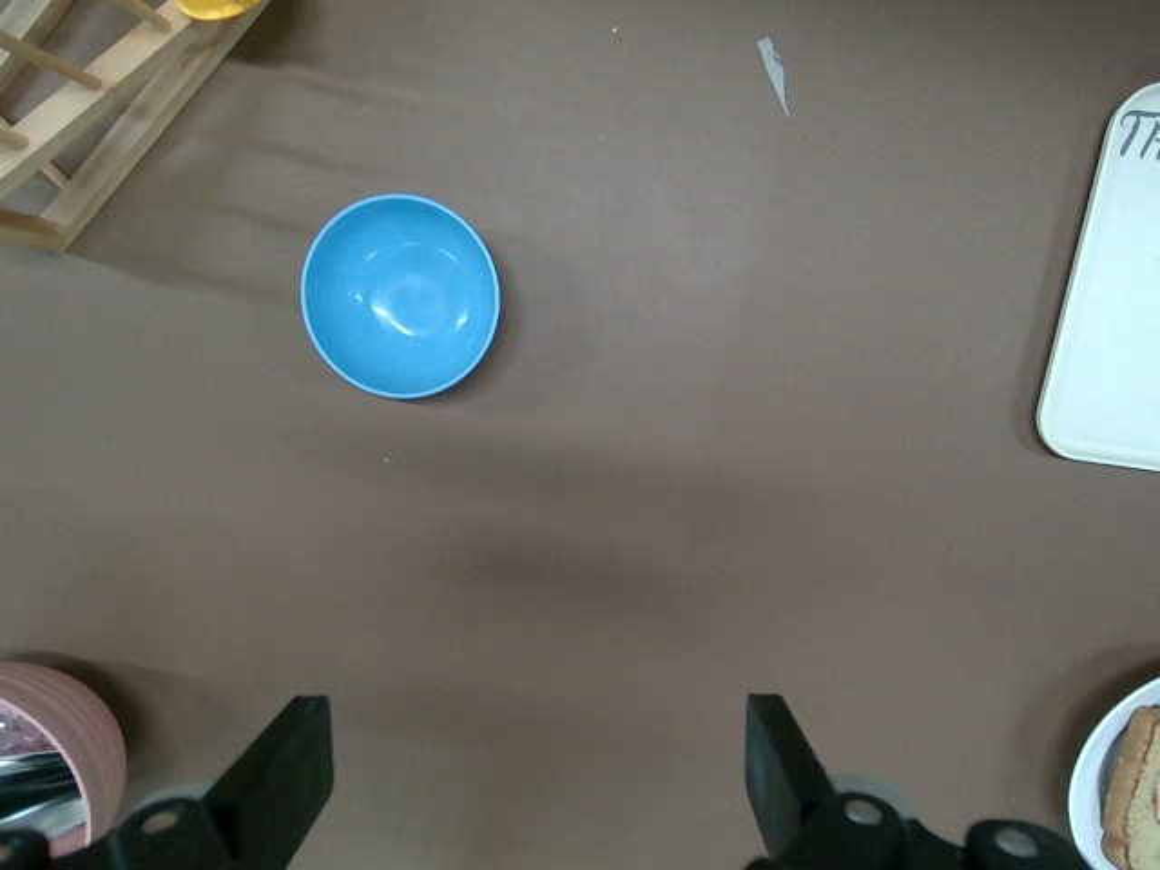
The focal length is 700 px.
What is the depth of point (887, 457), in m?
0.527
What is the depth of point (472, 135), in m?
0.498
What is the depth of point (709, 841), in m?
0.581
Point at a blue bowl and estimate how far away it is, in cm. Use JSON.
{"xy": [401, 285], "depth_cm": 50.6}
